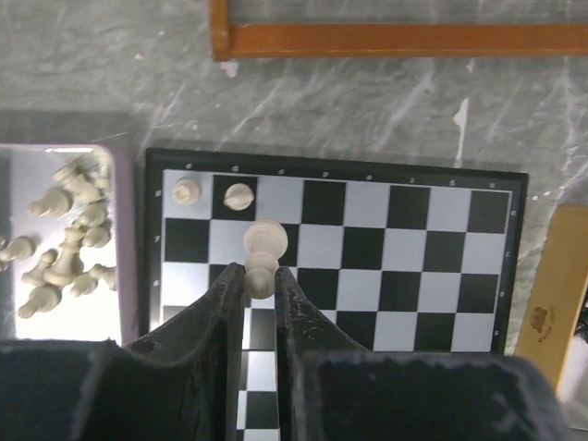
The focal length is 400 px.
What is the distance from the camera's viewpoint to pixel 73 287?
10.78 inches

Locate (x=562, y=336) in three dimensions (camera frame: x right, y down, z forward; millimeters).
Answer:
(195, 85, 295)

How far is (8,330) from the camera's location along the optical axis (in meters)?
0.280

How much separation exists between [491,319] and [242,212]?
0.211m

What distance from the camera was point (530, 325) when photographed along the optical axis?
0.329 meters

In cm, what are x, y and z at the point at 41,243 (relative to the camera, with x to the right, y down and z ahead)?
(-18.1, 1.7, 27.7)

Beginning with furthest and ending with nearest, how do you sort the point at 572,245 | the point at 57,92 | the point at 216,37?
the point at 572,245, the point at 57,92, the point at 216,37

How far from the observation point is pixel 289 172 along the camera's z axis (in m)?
0.281

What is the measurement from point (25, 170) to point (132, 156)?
2.91 inches

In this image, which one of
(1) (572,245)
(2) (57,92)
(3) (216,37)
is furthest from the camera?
(1) (572,245)

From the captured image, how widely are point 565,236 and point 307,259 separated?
20.1 cm

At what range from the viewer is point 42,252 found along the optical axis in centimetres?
27.7

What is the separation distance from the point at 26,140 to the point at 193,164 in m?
0.120

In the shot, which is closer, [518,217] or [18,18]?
[18,18]

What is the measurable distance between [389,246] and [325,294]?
5.9 cm

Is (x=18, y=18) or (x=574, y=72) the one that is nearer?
(x=18, y=18)

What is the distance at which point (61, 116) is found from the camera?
271 mm

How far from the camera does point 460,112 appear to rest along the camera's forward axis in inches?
12.17

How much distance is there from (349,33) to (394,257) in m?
0.160

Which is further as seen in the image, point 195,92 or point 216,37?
point 195,92

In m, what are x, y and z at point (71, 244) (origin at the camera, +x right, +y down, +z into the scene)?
(-0.154, 0.017, 0.268)

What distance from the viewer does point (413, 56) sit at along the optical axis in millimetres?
299

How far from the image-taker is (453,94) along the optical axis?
0.307 meters
